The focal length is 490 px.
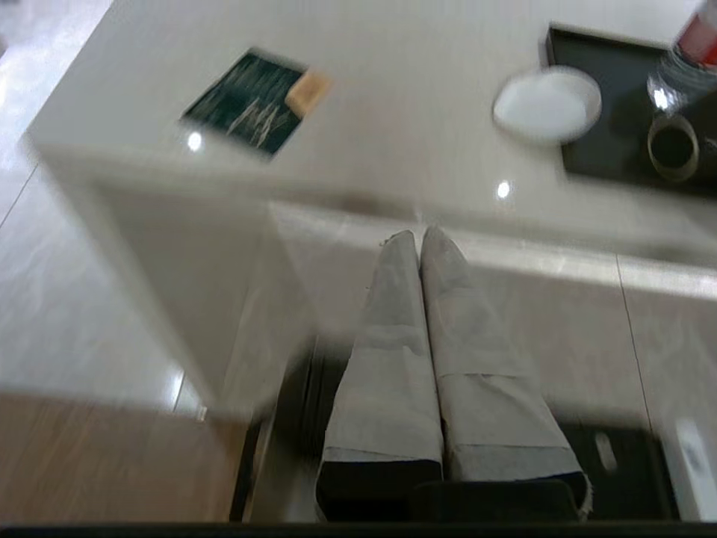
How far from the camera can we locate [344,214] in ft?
1.46

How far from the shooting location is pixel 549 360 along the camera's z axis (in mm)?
1248

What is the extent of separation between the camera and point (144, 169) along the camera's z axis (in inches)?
17.05

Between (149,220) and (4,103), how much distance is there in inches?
53.80

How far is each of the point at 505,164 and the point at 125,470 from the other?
1.03 m

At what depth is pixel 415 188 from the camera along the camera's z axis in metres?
0.45

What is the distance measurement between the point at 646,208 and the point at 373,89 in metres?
0.30

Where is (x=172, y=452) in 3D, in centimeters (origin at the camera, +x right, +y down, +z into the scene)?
(-41.6, 41.0, 109.0)

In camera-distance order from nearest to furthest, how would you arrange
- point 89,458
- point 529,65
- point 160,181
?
point 160,181 < point 529,65 < point 89,458

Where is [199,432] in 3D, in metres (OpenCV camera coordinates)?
(-0.363, 0.374, 1.118)

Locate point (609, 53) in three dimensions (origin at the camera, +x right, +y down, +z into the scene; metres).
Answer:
(0.313, -0.269, 0.599)

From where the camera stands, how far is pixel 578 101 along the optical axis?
1.732 feet

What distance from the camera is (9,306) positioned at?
1205 mm

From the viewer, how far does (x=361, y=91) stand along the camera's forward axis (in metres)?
0.51

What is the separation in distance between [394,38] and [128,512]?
1.04m

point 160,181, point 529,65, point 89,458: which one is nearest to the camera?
point 160,181

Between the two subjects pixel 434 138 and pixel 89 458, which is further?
pixel 89 458

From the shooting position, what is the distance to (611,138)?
517 millimetres

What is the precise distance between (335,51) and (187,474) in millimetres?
937

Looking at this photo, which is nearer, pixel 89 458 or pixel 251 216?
pixel 251 216

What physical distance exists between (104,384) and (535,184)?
1.08 meters

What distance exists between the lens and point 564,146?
49.7cm

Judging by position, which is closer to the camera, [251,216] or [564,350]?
[251,216]
